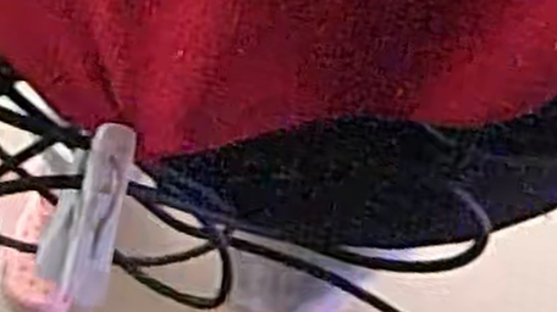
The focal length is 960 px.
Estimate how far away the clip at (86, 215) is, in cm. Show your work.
Edge pixels: (109, 124), (67, 305)
Real size ≈ 6.1 cm
Apparent size = √((109 − 67)² + (305 − 124)²) = 186 px
Distance from the camera = focal length × real size / apparent size = 960 × 6.1 / 186 = 31.5 cm
